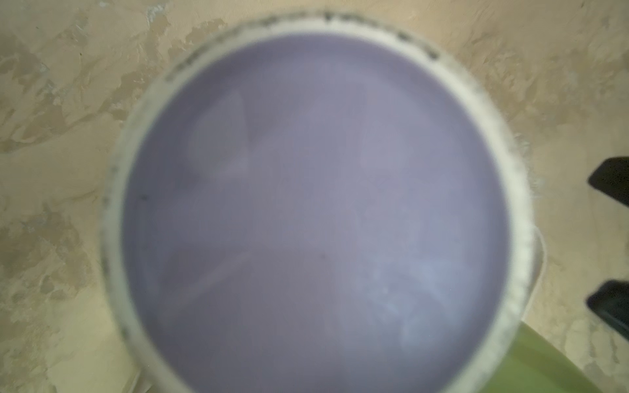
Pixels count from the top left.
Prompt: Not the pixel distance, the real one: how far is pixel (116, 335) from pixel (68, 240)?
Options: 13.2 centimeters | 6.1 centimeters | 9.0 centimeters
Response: 9.0 centimeters

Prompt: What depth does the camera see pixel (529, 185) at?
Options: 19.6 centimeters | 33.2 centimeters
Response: 19.6 centimeters

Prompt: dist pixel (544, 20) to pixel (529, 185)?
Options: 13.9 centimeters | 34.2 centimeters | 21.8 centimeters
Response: 13.9 centimeters

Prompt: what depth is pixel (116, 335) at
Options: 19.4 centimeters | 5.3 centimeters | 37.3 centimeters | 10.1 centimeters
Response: 19.4 centimeters

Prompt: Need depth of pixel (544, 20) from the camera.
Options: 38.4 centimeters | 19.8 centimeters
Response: 19.8 centimeters

